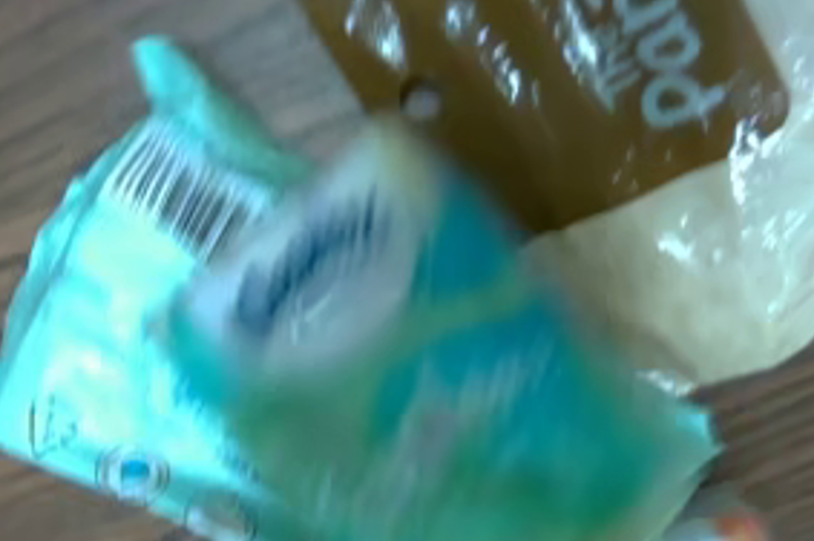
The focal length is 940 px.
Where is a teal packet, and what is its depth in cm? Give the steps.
Location: (476, 461)
Edge pixels: (305, 526), (549, 285)
Size in the image = sqrt((549 - 305)**2 + (526 - 285)**2) = 343 px
Physical size ~ 5.0 cm
Depth = focal length * physical size / size in the image = 940 * 5.0 / 343 = 13.7 cm
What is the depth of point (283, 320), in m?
0.137
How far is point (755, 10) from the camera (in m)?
0.145
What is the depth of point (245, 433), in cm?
14.1
